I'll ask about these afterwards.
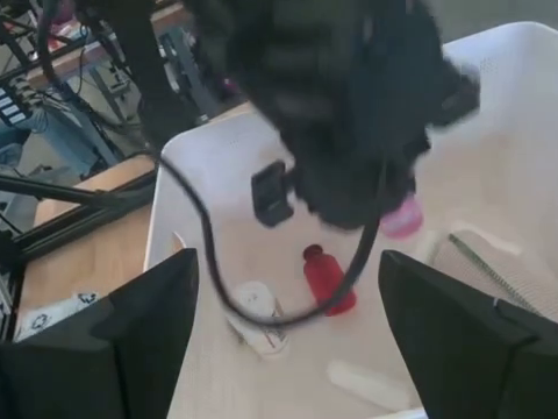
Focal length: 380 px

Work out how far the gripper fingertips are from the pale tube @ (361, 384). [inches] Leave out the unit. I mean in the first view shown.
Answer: 12.3
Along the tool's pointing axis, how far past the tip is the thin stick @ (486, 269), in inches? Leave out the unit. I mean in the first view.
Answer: 9.6
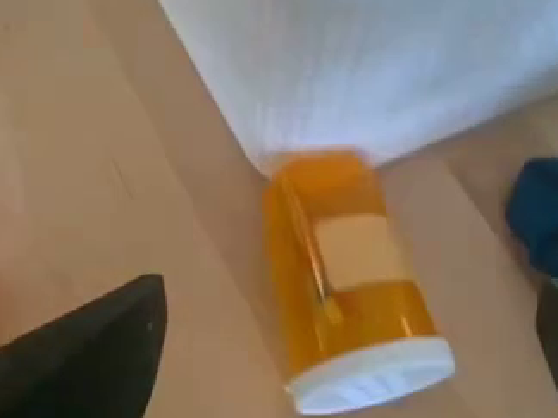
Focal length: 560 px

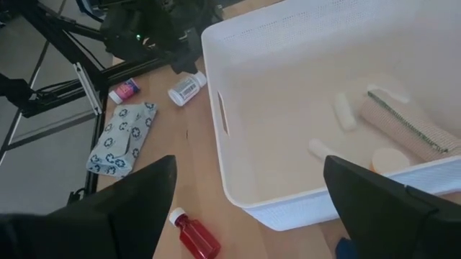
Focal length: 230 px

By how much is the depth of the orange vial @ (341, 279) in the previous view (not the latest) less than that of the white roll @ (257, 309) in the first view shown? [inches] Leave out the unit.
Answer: 8.6
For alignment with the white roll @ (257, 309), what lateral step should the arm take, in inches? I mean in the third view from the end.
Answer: 0.4 to the left
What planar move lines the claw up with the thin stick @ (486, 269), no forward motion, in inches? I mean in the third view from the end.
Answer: 9.0 to the right, 5.6 down
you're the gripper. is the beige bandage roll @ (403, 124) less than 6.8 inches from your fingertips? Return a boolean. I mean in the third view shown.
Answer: false
